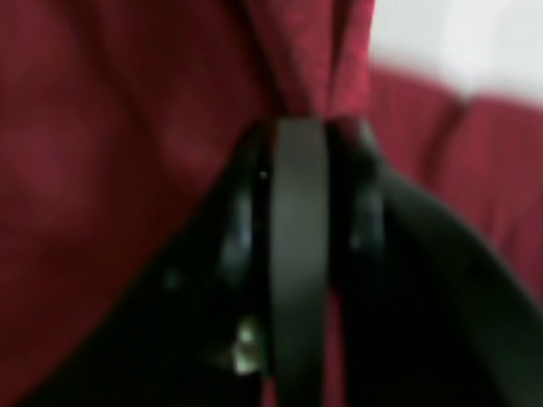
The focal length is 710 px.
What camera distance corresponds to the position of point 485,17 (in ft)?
0.64

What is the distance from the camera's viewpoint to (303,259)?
0.09 metres

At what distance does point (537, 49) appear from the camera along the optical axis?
7.66 inches

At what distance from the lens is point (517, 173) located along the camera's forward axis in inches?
6.71

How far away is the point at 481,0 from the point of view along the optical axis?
0.644 feet

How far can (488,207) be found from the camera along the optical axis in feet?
0.56

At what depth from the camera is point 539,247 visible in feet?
0.56

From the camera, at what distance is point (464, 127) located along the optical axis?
0.17 m
